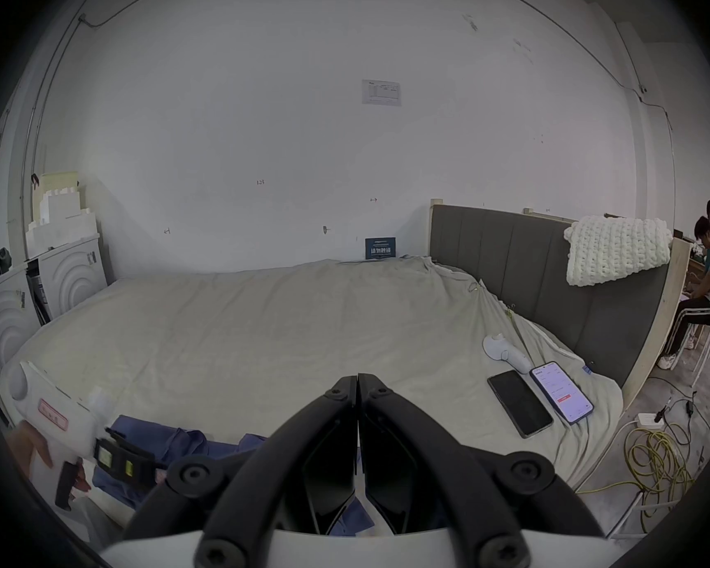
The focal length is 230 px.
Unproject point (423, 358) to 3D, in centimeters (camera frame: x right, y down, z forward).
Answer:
(15.0, 16.5, 48.5)

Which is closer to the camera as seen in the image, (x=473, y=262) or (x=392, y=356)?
(x=392, y=356)

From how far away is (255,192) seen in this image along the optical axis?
3.680 ft

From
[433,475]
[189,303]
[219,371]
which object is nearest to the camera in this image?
[433,475]

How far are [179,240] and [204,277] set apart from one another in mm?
360

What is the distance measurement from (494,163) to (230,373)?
172.0 cm

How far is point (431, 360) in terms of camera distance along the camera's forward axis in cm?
47.8

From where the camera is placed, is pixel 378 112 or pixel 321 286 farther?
pixel 378 112

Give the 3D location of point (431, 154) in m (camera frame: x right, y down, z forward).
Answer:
(0.442, -0.748, 1.167)

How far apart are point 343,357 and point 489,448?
0.349m

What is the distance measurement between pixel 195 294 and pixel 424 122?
4.813ft

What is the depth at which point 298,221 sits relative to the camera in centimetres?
120.8

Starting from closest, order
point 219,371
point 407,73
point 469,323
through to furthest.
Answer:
point 219,371, point 469,323, point 407,73

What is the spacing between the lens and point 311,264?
123.3 centimetres

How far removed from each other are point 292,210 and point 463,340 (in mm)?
1041

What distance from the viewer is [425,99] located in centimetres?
104.2

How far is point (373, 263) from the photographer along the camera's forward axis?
1.178 metres

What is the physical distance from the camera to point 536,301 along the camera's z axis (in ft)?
1.673

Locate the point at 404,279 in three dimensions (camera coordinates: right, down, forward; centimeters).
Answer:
(19.6, -1.8, 91.6)

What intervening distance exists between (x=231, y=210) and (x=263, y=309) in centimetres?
74.1

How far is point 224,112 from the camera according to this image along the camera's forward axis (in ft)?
3.034

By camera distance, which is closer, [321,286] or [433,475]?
[433,475]

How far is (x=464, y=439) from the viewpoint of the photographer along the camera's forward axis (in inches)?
11.72
